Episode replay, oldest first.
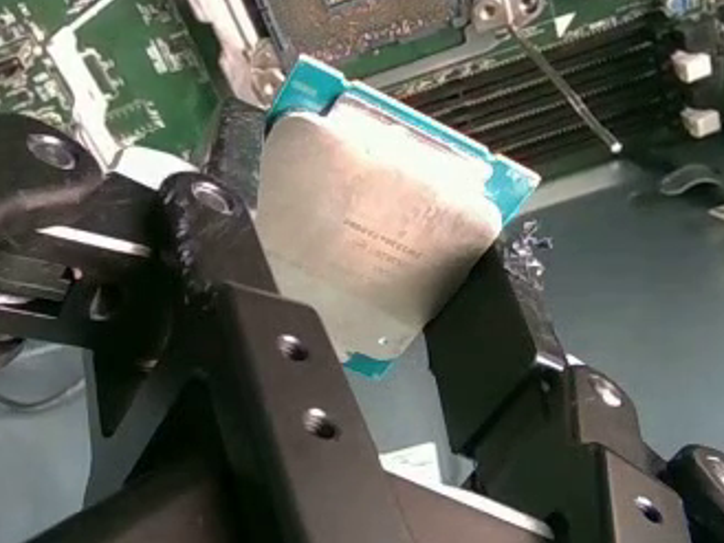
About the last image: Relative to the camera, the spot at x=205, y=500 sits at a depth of 0.07 m.
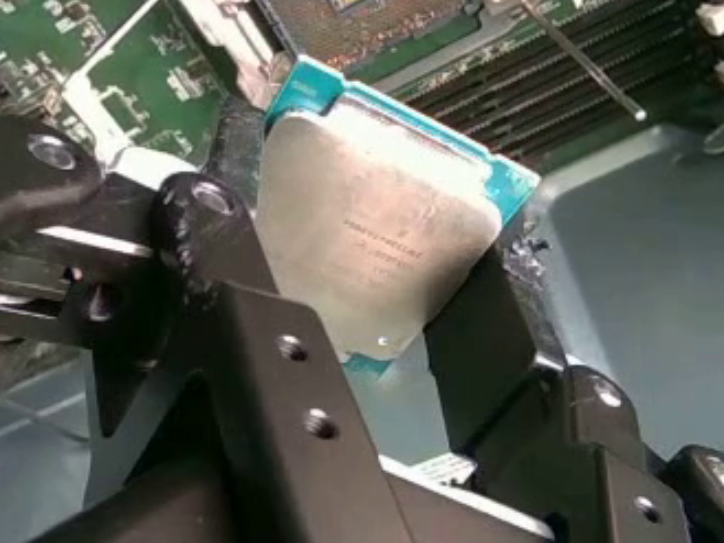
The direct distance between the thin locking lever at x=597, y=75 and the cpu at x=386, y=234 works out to 0.16 m.
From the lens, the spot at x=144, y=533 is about 0.07 m away.
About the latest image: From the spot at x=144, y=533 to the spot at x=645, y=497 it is 0.06 m.
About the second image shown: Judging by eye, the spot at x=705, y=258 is 0.25 m from the camera.
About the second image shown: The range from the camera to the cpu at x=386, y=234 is 0.14 m.
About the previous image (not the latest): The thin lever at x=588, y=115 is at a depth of 0.29 m.
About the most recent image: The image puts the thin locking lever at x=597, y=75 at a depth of 0.28 m.
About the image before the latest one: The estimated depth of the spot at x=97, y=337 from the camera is 0.11 m.
